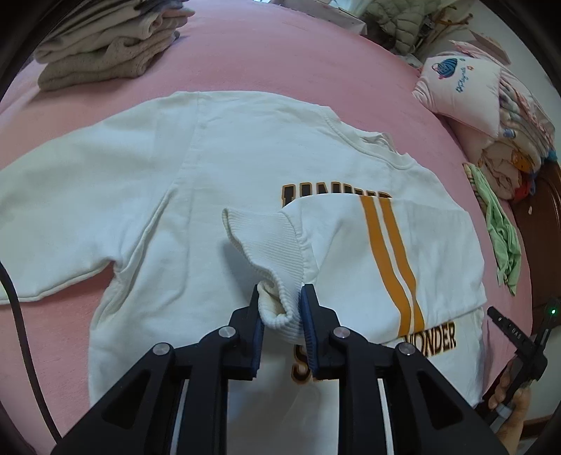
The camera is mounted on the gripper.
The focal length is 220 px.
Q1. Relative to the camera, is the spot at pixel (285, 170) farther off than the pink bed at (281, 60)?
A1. nope

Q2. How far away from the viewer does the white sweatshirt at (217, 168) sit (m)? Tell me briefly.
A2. The white sweatshirt at (217, 168) sits 0.159 meters from the camera.

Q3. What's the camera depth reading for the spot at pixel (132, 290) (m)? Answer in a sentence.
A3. The scene depth at the spot at pixel (132, 290) is 0.103 meters.

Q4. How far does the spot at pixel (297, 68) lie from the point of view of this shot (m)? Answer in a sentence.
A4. The camera is separated from the spot at pixel (297, 68) by 0.293 meters.

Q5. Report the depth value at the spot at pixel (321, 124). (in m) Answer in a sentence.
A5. The estimated depth of the spot at pixel (321, 124) from the camera is 0.232 meters.

